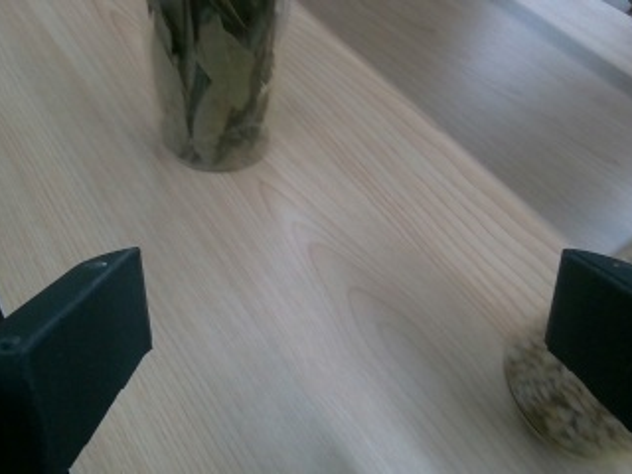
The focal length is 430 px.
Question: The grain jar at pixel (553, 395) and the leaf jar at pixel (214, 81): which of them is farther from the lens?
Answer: leaf jar

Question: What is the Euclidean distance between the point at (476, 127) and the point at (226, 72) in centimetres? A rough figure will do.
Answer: 18

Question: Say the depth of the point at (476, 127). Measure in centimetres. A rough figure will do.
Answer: 30

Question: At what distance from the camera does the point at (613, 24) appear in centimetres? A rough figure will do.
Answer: 43

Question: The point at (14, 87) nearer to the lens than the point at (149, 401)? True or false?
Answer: False.

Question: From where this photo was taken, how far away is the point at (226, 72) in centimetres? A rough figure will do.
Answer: 20

